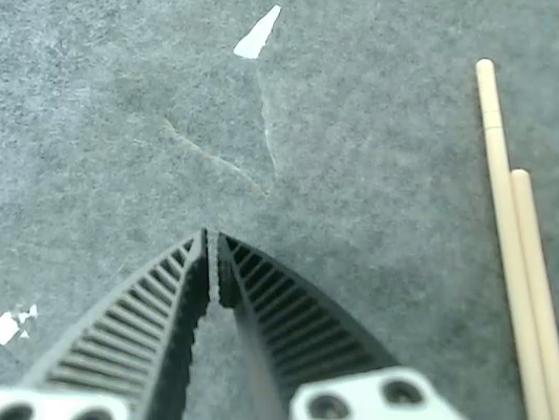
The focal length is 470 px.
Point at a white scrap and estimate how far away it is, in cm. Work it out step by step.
Pixel: (258, 30)
Edges: (241, 57), (277, 18)
Size in pixels = √((277 - 241)² + (57 - 18)²) = 53 px
True size ≈ 2.1 cm
Depth = focal length · true size / size in pixels = 470 · 2.1 / 53 = 18.6 cm
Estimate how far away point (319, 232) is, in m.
0.157
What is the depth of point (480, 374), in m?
0.143
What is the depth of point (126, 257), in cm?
15.6
